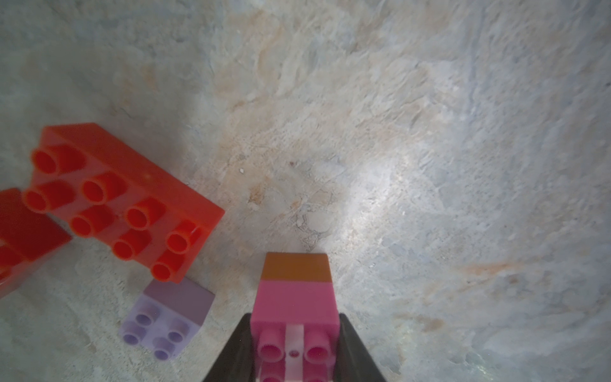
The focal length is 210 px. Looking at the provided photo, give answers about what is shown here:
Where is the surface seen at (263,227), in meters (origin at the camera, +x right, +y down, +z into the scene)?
(-0.014, 0.011, 0.092)

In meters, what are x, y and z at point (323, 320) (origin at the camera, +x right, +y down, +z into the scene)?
(0.009, 0.038, 0.071)

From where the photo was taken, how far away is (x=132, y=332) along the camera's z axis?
99 mm

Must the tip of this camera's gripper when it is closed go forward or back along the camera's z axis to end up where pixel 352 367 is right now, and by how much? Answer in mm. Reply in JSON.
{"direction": "back", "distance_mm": 37}

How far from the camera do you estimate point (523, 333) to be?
0.116 metres

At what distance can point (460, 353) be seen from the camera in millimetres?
122

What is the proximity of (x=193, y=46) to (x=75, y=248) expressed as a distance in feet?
0.315

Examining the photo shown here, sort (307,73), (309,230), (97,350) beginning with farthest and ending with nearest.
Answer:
(97,350)
(309,230)
(307,73)

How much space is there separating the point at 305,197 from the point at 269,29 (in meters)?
0.055

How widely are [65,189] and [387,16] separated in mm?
121

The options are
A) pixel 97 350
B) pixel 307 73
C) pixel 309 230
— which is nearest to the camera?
pixel 307 73

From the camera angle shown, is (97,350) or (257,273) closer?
(257,273)

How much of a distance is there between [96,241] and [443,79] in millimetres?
149

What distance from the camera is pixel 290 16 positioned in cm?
6.6

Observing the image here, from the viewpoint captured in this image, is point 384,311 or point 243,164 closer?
point 243,164

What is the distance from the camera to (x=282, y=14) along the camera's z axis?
66 millimetres

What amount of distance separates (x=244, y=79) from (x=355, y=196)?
58 millimetres

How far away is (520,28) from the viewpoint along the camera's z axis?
67 mm

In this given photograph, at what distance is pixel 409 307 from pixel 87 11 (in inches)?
6.56

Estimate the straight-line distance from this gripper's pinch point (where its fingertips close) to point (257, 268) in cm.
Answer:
2.8

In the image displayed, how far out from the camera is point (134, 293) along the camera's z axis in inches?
4.12

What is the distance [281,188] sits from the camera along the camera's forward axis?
0.086 m

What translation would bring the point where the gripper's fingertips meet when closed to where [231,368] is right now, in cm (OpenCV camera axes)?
(-1.9, -0.5, -3.4)

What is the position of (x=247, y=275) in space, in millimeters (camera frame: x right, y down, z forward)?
(-23, 33, 101)

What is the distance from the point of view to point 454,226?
0.304 feet

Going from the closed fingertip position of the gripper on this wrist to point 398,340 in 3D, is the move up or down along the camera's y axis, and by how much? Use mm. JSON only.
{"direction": "down", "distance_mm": 22}

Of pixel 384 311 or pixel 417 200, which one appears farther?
pixel 384 311
